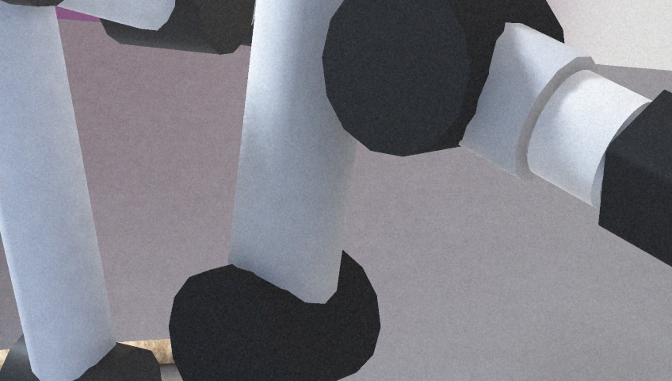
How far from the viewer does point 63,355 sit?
69.3 cm

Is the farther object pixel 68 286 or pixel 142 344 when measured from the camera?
pixel 142 344

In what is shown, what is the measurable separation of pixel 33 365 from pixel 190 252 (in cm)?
82.5

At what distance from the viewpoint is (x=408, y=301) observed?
4.505ft

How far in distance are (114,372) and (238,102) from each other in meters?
2.37

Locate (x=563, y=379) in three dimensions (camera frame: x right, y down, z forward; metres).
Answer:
(0.239, 0.198, 1.143)

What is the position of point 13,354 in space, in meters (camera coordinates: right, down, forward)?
(-0.215, 0.109, 0.726)

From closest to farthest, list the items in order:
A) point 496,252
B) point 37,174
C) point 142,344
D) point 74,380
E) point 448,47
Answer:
point 448,47 < point 37,174 < point 74,380 < point 142,344 < point 496,252

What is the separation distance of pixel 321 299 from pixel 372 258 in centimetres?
91.9

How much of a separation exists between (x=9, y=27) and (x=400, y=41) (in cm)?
22.2

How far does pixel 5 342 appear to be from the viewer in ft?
3.78

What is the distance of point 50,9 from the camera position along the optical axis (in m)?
0.61

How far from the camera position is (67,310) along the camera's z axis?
680 mm

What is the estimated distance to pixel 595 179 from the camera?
1.622ft

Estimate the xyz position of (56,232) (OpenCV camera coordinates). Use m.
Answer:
(-0.168, 0.026, 0.656)

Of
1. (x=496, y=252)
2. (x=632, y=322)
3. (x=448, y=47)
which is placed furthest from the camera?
(x=496, y=252)

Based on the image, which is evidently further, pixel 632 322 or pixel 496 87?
pixel 632 322

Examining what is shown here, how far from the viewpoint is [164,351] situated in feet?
3.63

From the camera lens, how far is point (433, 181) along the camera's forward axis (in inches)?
83.67

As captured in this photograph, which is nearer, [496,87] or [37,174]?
[496,87]

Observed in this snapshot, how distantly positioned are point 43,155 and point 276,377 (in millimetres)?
187

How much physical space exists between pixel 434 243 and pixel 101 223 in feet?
1.67

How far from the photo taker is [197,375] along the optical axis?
0.65m
